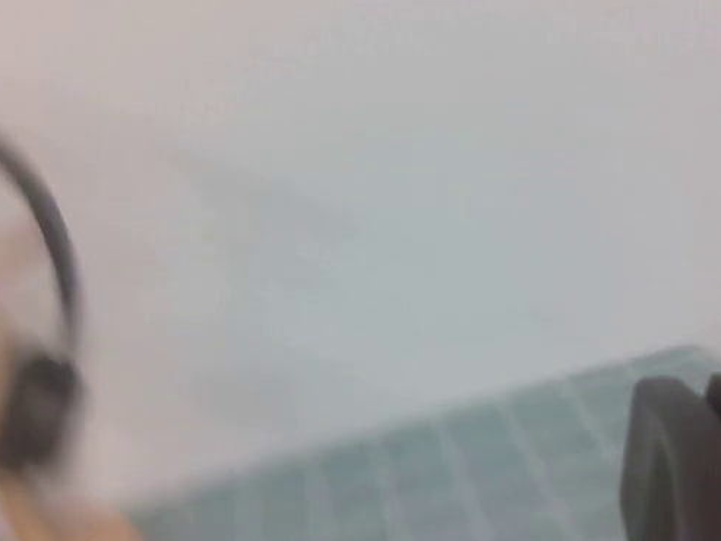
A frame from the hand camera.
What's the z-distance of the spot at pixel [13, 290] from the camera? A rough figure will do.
541 millimeters
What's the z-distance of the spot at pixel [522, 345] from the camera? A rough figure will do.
574 millimeters
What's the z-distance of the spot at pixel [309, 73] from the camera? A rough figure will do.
510 millimeters
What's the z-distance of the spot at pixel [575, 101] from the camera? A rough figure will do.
524 millimeters
